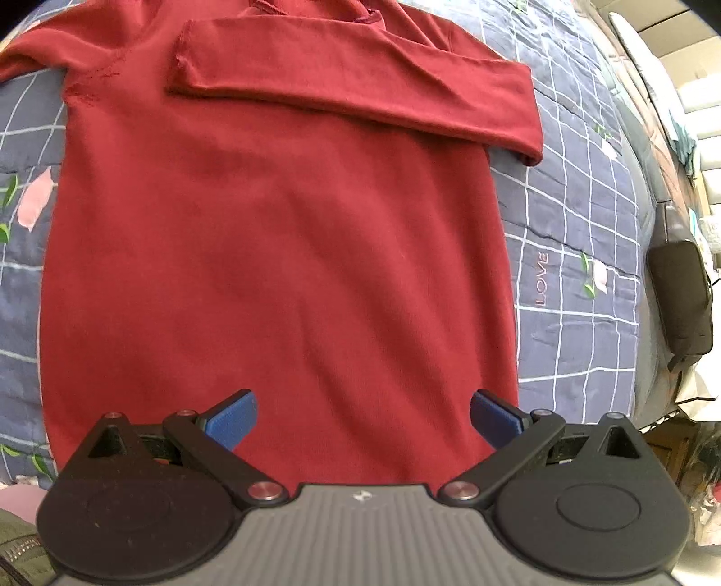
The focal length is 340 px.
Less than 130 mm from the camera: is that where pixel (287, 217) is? Nope
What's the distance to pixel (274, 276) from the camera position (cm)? About 21.4 cm
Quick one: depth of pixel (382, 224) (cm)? About 24.5 cm
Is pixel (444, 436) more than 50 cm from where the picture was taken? Nope
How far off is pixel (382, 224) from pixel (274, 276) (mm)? About 90 mm
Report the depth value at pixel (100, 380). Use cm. About 16.9 cm
